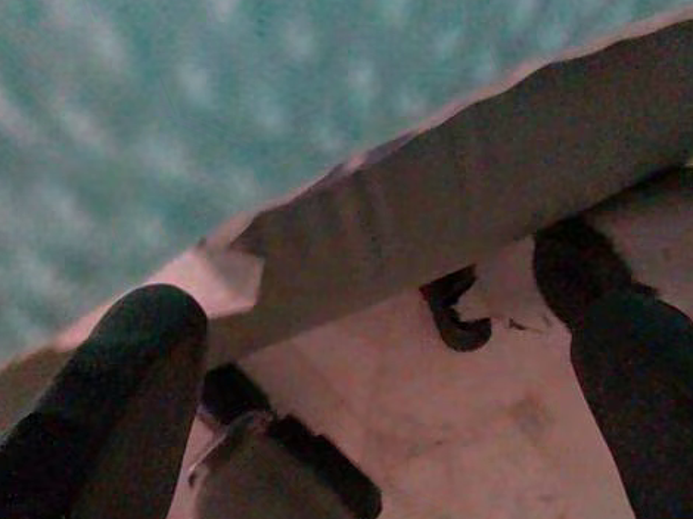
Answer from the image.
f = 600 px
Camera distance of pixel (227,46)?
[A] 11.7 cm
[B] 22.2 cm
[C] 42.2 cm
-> [A]
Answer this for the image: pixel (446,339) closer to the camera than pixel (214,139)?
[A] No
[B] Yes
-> [A]
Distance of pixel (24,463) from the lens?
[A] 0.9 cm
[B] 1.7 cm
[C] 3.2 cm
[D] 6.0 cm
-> [D]
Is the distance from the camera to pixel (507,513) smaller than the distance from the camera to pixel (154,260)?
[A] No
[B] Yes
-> [A]
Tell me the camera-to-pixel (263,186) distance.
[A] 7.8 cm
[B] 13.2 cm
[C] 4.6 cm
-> [B]
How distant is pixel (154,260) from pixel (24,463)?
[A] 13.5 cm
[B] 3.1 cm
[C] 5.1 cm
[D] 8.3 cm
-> [D]
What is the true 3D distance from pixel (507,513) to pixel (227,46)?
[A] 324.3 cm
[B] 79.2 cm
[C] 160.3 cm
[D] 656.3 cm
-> [B]
